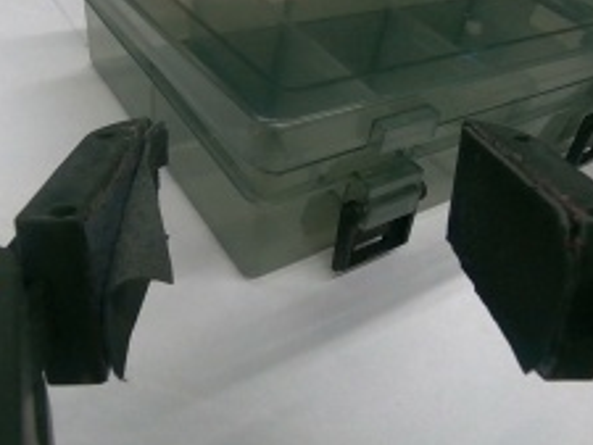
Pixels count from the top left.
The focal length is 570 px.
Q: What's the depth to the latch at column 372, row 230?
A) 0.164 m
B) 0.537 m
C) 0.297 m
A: A) 0.164 m
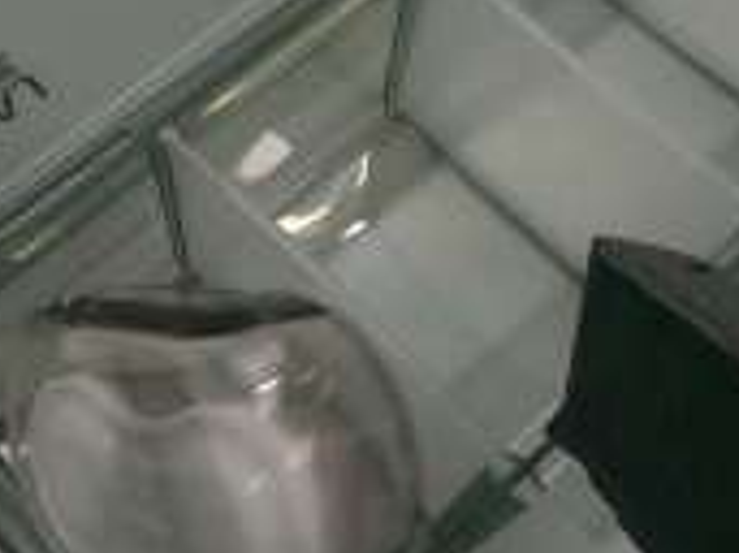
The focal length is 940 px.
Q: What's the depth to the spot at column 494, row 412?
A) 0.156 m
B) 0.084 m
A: A) 0.156 m
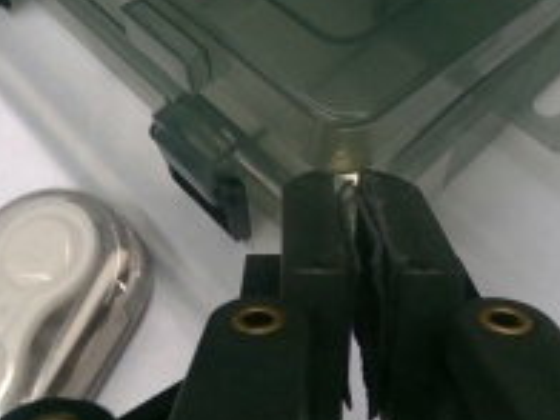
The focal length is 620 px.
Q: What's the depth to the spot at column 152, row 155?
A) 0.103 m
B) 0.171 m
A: B) 0.171 m
